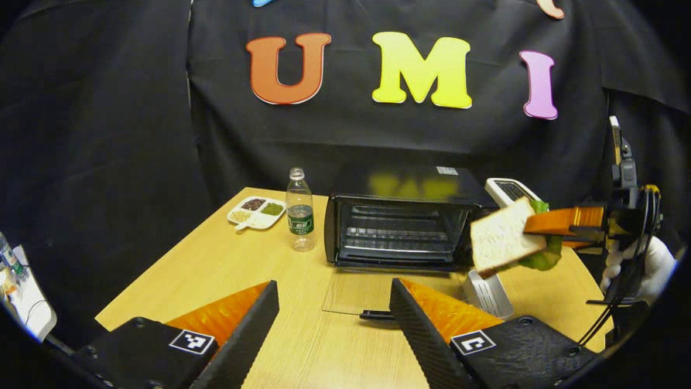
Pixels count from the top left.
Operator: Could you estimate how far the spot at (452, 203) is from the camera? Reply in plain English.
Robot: The camera is separated from the spot at (452, 203) by 404 millimeters.
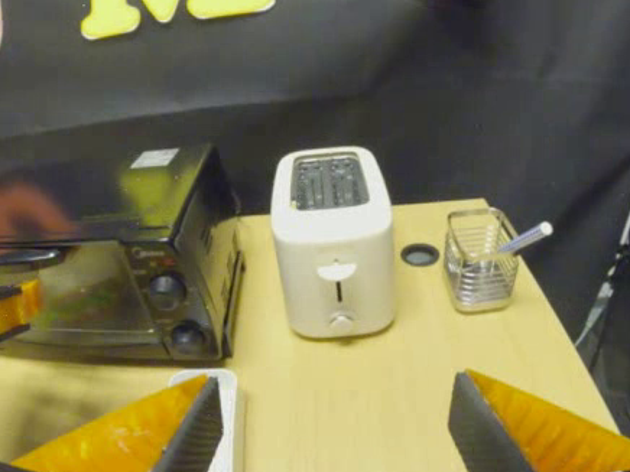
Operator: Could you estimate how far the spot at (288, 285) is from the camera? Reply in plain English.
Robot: The camera is separated from the spot at (288, 285) by 494 millimeters.
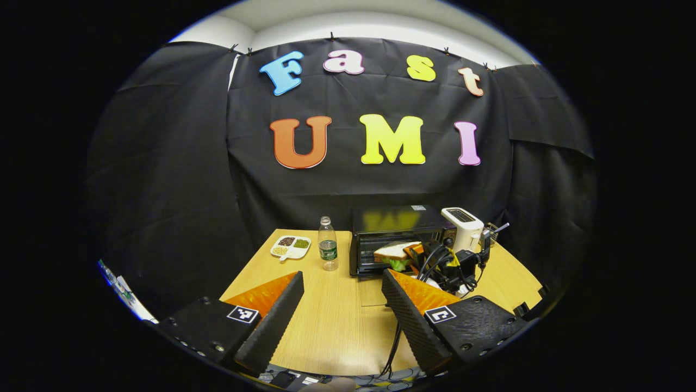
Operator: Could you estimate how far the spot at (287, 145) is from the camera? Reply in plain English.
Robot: The camera is separated from the spot at (287, 145) by 771 millimeters.
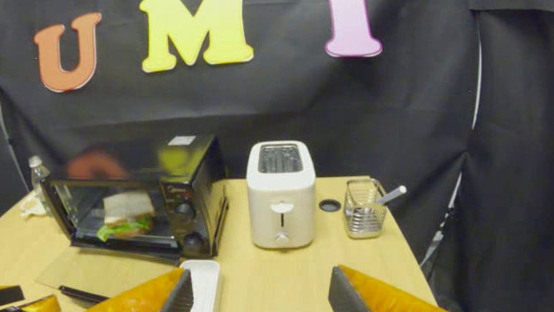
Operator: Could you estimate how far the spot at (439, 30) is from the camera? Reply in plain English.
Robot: The camera is separated from the spot at (439, 30) by 676 millimeters.
